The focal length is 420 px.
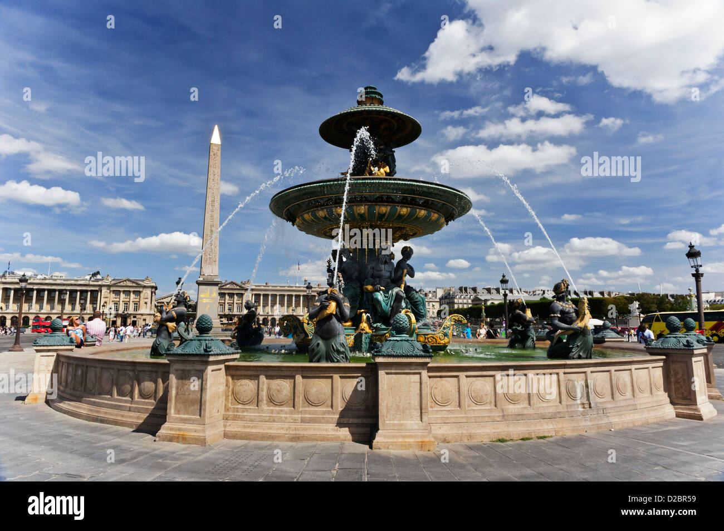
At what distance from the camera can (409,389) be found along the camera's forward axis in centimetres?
564

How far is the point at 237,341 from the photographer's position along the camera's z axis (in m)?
13.5

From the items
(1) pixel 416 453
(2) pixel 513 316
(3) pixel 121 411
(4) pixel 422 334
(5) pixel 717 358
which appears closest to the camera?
(1) pixel 416 453

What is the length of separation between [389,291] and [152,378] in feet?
21.6

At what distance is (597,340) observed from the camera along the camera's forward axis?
42.1ft

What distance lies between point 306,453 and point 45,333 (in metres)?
10.3

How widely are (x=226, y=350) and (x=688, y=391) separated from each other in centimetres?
782

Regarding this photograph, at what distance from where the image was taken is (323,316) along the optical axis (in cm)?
748

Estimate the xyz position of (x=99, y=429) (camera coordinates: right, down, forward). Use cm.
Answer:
(-402, 252, 650)

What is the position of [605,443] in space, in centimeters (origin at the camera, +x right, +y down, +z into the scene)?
(329, 240, 573)

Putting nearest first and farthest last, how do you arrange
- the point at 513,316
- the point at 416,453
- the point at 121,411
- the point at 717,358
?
1. the point at 416,453
2. the point at 121,411
3. the point at 513,316
4. the point at 717,358

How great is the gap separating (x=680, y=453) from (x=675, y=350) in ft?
9.35

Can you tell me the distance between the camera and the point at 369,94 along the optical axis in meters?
14.4

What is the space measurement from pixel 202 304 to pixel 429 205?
3038 cm

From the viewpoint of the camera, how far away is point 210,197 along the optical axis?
34.8 metres

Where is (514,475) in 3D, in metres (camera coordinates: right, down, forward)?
(1.64, 2.26, 4.56)

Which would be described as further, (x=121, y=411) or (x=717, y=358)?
(x=717, y=358)

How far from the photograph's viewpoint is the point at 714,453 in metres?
5.33

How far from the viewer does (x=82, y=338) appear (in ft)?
37.9

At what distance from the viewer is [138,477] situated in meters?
4.50

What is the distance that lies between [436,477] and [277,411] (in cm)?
251

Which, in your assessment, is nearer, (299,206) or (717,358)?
(299,206)

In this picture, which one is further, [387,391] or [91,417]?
[91,417]
